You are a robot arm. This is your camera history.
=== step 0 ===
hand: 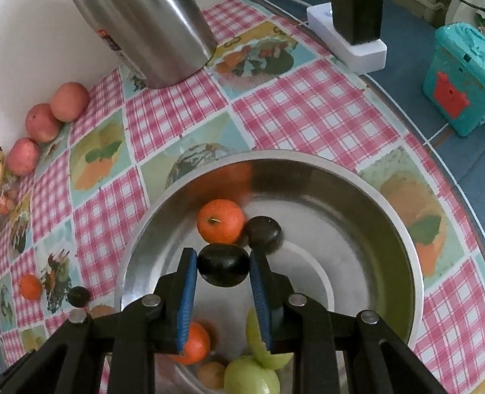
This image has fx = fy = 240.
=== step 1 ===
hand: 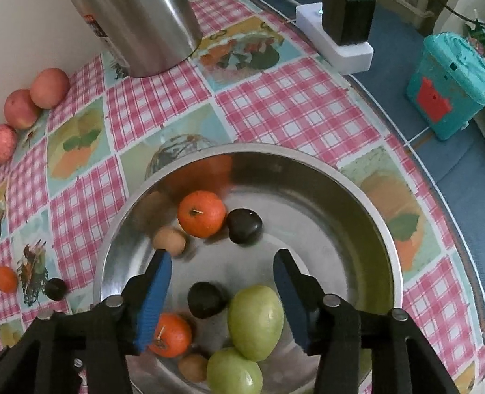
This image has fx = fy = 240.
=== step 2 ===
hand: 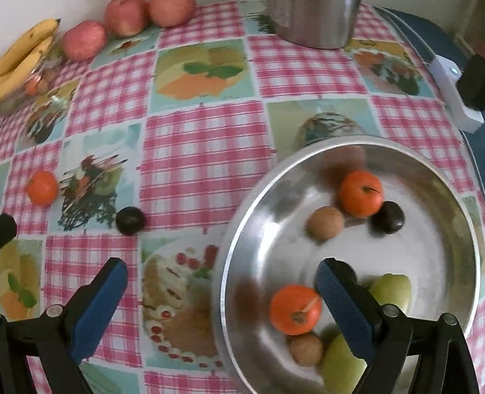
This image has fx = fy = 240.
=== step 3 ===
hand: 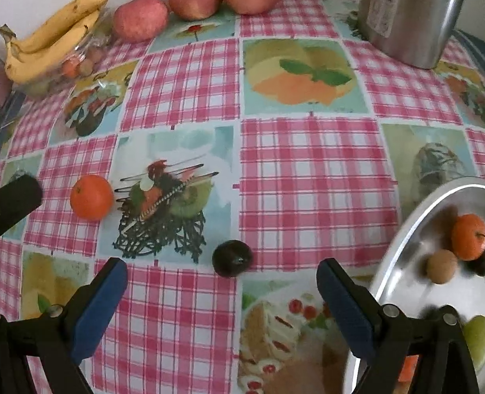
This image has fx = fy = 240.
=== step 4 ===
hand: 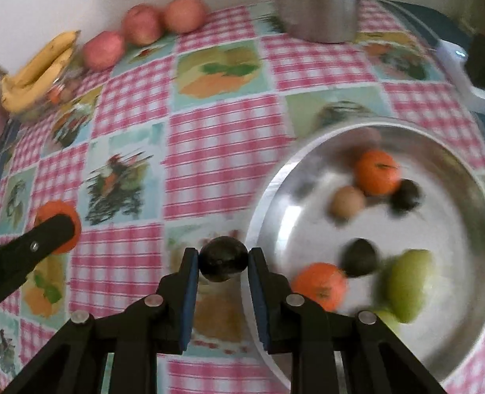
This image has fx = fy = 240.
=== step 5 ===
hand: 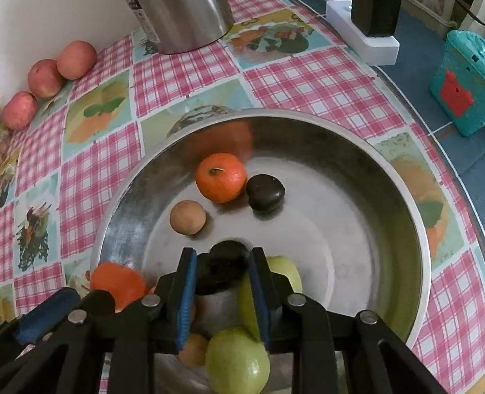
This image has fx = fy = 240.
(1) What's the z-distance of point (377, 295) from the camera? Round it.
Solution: Estimated at 14 cm.
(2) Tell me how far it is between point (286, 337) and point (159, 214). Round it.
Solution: ~15 cm
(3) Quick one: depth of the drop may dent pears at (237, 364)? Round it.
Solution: The camera is 11 cm from the drop may dent pears at (237, 364).
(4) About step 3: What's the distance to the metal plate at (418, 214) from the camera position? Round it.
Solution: Maybe 12 cm.
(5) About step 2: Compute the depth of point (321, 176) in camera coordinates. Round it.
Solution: About 18 cm from the camera.
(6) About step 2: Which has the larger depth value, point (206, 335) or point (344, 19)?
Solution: Point (344, 19) is further away.
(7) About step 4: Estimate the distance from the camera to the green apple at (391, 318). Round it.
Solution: The green apple at (391, 318) sits about 12 cm away.
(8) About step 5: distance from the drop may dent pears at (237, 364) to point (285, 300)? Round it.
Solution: roughly 6 cm
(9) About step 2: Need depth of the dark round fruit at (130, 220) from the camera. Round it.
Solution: Its depth is about 18 cm.
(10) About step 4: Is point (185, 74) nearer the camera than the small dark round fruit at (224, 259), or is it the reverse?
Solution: The small dark round fruit at (224, 259), by the look of it.
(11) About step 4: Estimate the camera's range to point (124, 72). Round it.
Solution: It's about 31 cm away.
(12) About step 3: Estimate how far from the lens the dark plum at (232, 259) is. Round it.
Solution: It's about 14 cm away.
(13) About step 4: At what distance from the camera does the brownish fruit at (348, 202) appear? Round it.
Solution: Somewhere near 17 cm.
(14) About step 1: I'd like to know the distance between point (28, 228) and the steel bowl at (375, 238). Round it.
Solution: Just about 39 cm.
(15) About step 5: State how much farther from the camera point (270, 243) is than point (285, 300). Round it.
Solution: Just about 9 cm.
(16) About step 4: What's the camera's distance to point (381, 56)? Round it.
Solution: It's roughly 23 cm from the lens.
